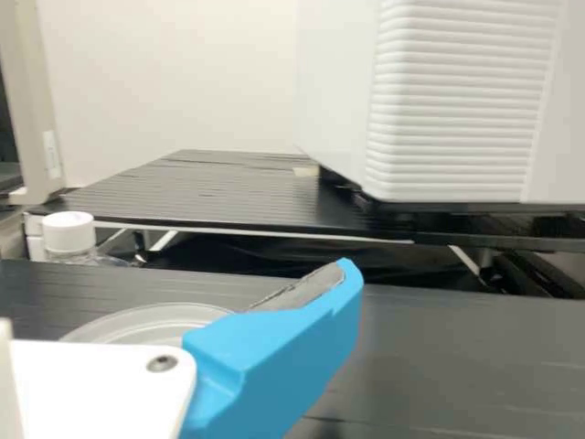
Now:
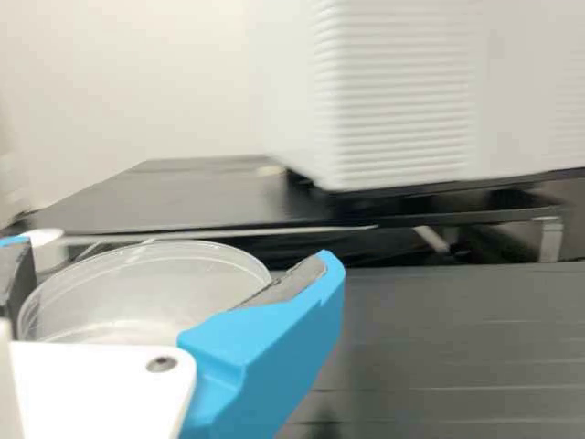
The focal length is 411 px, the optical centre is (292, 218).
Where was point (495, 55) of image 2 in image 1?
[572, 72]
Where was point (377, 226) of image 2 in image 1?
[414, 241]
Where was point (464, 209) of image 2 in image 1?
[515, 234]
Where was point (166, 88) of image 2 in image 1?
[206, 80]
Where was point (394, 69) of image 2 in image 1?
[461, 77]
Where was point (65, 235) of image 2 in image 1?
[94, 220]
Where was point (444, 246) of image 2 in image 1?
[475, 268]
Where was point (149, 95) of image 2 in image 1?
[189, 85]
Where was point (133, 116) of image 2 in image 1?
[171, 105]
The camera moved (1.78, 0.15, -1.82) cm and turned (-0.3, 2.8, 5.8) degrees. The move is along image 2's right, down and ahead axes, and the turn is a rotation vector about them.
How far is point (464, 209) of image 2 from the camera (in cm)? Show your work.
Match in image 1: (515, 234)
Lens distortion: small
Corrected for the turn = (515, 234) rotated by (0.3, -2.8, -5.8) degrees = (490, 210)
Disparity in x = 490 - 464 = 26 px
Pixels from centre = 490 - 292 = 198 px
Depth = (focal length * move right - pixels from centre * move ahead) / disparity = (411 * 1.78 - 198 * (-1.82)) / 26 = (731.58 - (-360.36)) / 26 = 1091.94 / 26 = 42.0 cm
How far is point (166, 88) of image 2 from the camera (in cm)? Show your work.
Match in image 1: (206, 80)
Lens distortion: small
Corrected for the turn = (206, 80) rotated by (0.3, -2.8, -5.8) degrees = (171, 86)
Disparity in x = 171 - 166 = 5 px, too small to triangulate
Depth ≈ 103.2 cm
